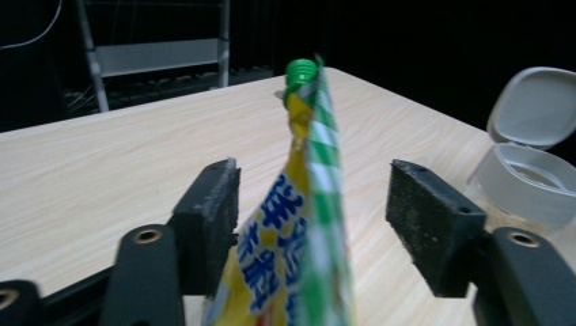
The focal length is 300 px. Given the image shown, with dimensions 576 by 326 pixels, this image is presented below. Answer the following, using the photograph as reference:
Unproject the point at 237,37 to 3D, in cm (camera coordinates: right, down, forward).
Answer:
(-39.5, -97.7, 228.2)

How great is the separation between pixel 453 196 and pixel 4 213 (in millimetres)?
364

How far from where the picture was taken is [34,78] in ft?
3.427

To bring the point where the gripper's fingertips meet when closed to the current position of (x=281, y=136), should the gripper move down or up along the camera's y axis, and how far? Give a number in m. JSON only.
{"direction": "up", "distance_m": 0.048}

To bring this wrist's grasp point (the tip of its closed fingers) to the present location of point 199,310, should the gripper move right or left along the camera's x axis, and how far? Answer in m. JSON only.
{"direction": "left", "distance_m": 0.078}

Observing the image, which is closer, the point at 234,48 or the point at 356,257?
the point at 356,257

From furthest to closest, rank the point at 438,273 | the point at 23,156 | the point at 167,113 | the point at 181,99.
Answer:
1. the point at 181,99
2. the point at 167,113
3. the point at 23,156
4. the point at 438,273

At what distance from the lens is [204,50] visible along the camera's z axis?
1824mm

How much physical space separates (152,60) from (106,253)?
1.648 m

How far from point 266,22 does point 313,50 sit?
93.3 centimetres

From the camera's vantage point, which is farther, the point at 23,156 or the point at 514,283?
the point at 23,156

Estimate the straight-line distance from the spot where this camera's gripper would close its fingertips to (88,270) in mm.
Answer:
228

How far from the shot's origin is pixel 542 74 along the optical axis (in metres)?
0.277

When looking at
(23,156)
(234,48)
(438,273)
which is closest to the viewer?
(438,273)

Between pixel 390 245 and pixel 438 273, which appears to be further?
pixel 390 245

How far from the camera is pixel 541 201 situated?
252 millimetres

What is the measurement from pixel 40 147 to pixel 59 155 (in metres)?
0.031

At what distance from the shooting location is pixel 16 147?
34.7cm

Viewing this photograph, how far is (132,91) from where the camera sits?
1936mm

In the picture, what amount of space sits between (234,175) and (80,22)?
1.672 m

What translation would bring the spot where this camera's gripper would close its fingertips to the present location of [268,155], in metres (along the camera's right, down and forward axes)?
(-0.037, -0.018, 0.294)

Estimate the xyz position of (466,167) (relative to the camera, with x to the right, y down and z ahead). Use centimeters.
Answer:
(28.0, 0.7, 45.9)

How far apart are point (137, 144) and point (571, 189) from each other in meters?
0.475

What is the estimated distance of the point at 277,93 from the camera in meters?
0.583

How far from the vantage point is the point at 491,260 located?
0.210 feet

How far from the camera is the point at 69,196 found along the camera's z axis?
0.299m

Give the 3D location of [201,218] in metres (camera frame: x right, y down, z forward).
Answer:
(-0.020, 0.012, 0.067)
